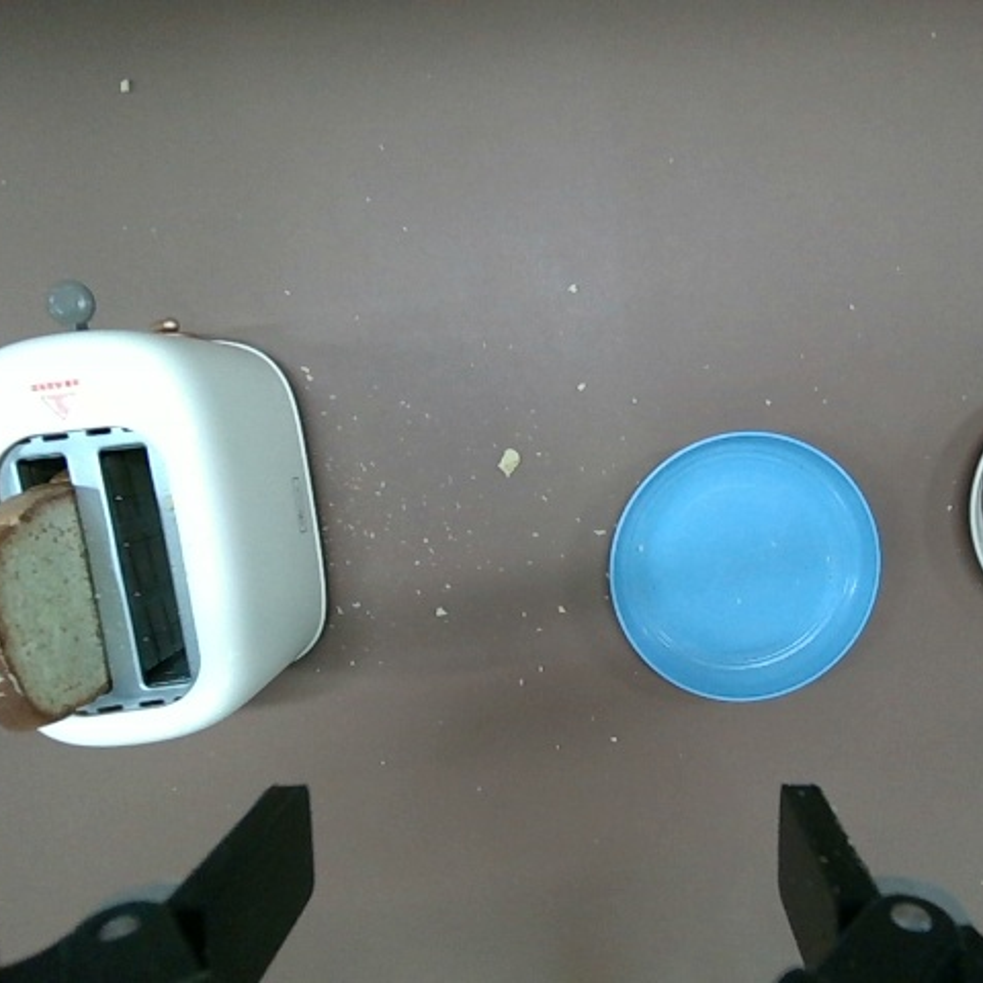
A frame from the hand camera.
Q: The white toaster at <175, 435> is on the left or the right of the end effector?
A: Left
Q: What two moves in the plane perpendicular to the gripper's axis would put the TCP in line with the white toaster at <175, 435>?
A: Left: 0.21 m, then up: 0.07 m
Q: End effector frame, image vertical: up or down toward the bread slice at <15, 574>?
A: Up
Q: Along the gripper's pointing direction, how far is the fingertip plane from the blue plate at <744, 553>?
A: About 0.43 m
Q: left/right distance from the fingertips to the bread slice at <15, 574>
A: Left: 0.26 m
